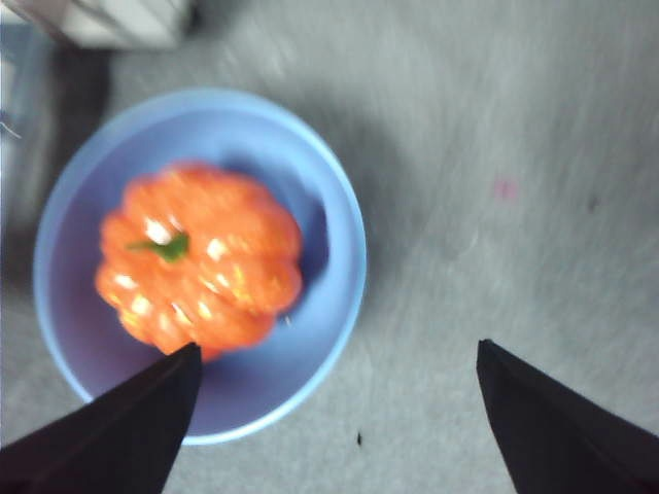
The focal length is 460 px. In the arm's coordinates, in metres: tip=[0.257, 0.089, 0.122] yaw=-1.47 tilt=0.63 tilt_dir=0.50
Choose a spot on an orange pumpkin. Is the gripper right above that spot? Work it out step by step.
Orange pumpkin: at (200, 246)
Going straight down, the gripper lands at: (394, 350)
Offset right in the image ≈ -0.064 m
Offset up in the image ≈ 0.038 m
Image right, in the arm's axes = (cos(yaw), sin(yaw)) = (cos(-1.47), sin(-1.47)) = (0.101, -0.995)
Image up, in the arm's axes = (-sin(yaw), cos(yaw)) = (0.995, 0.101)
Move = offset right · image right + offset up · image up = -0.064 · (0.101, -0.995) + 0.038 · (0.995, 0.101) = (0.031, 0.068) m
Target = tip + move = (0.257, 0.089) + (0.031, 0.068) = (0.288, 0.157) m
Distance to move = √(0.031² + 0.068²) = 0.075 m
Lined up (within 0.02 m)? 0.075 ≥ 0.02, so no
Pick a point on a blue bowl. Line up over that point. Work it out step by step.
Blue bowl: at (237, 131)
Going straight down, the gripper lands at: (394, 350)
Offset right in the image ≈ -0.063 m
Offset up in the image ≈ 0.095 m
Image right, in the arm's axes = (cos(yaw), sin(yaw)) = (cos(-1.47), sin(-1.47)) = (0.101, -0.995)
Image up, in the arm's axes = (-sin(yaw), cos(yaw)) = (0.995, 0.101)
Move = offset right · image right + offset up · image up = -0.063 · (0.101, -0.995) + 0.095 · (0.995, 0.101) = (0.088, 0.072) m
Target = tip + move = (0.257, 0.089) + (0.088, 0.072) = (0.345, 0.161) m
Distance to move = √(0.088² + 0.072²) = 0.114 m
Lined up to begin with (within 0.02 m)? 0.114 ≥ 0.02, so no
